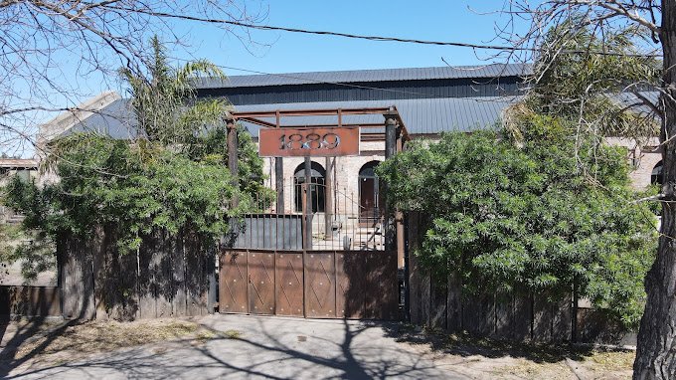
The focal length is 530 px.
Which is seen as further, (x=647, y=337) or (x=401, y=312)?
(x=401, y=312)

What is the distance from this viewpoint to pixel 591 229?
6539 mm

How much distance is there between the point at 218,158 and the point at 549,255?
696 centimetres

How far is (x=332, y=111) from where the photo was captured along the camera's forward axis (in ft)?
32.7

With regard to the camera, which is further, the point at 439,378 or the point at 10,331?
the point at 10,331

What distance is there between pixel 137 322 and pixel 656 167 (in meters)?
22.1

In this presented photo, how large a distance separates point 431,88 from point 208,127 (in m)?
18.1

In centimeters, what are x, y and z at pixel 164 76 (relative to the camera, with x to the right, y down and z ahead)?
(-333, -218, 1009)

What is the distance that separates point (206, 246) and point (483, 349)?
4.90 m

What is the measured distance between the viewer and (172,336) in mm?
8258

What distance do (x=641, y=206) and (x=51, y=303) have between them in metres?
9.45

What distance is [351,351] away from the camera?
7.46 metres

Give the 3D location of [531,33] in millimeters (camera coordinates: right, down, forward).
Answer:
(1674, -1355, 4559)

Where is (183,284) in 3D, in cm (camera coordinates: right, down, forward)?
(-273, 166, 930)

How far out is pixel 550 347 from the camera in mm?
7613

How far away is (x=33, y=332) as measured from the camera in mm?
8586

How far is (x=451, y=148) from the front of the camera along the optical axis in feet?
24.9

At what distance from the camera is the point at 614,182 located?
23.1 feet

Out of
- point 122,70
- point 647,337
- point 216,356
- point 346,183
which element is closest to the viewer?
point 647,337

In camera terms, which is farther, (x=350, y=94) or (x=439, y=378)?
(x=350, y=94)

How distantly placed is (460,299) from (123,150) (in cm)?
580

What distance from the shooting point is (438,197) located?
24.4 ft

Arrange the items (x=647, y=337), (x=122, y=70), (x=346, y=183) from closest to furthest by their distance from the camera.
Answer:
(x=647, y=337), (x=122, y=70), (x=346, y=183)
